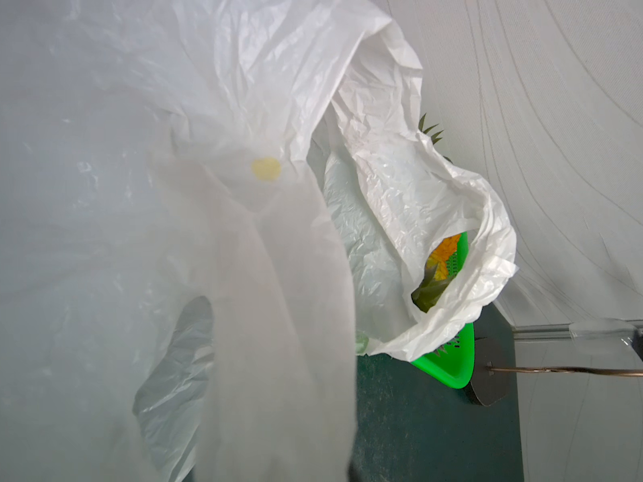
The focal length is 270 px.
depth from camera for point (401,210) Estimated at 10 inches.
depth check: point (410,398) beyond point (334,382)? yes
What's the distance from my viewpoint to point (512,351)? 32 inches, roughly.
